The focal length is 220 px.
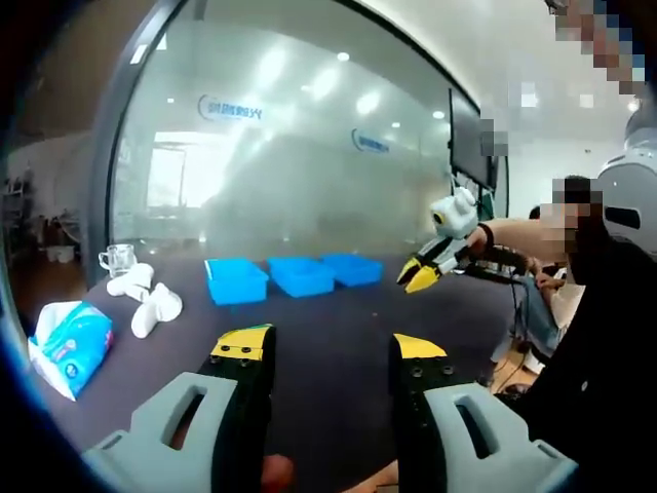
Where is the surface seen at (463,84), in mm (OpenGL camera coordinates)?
(1139, 1380, -1294)

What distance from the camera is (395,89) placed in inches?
37.53

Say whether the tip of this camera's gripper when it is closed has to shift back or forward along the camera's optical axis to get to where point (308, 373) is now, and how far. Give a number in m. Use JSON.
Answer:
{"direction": "forward", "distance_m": 0.112}

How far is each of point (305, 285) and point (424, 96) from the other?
4.435ft

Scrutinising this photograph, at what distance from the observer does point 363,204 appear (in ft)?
3.112

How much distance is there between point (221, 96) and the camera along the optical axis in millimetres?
569

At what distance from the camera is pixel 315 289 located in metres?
0.488

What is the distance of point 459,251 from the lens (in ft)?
1.117

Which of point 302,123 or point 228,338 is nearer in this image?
point 228,338

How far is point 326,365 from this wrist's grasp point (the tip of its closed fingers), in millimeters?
177

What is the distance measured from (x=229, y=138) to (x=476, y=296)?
93.2cm

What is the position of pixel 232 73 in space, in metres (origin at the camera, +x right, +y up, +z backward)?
(-0.382, 0.627, -0.566)

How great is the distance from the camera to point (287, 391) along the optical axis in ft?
0.647

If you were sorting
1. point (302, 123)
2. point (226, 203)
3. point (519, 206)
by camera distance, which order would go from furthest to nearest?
1. point (519, 206)
2. point (302, 123)
3. point (226, 203)

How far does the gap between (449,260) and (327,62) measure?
0.960 m

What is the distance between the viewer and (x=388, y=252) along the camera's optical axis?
3.502 feet

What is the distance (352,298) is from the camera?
0.516m

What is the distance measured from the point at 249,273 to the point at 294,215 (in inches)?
13.10

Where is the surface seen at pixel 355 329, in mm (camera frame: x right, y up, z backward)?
(38, -159, -370)

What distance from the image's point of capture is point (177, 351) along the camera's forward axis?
21.8 cm

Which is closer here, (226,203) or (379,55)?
(226,203)

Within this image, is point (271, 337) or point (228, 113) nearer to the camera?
point (271, 337)

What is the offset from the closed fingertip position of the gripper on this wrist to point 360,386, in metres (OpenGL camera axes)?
(0.034, -0.121, -0.090)

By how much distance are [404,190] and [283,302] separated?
0.876 metres

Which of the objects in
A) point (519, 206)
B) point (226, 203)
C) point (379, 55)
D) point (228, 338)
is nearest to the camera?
point (228, 338)

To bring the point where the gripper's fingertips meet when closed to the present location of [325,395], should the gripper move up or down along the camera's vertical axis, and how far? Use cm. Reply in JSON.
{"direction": "down", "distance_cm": 12.0}

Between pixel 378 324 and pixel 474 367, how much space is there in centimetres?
20.4
